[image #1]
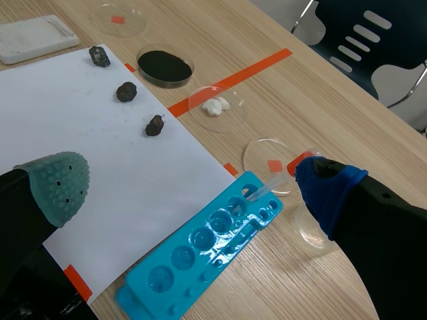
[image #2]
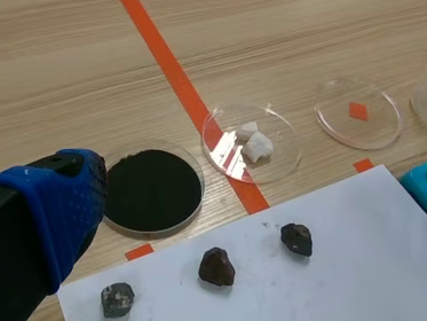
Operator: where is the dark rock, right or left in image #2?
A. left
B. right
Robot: A. left
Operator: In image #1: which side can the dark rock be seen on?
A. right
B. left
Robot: B. left
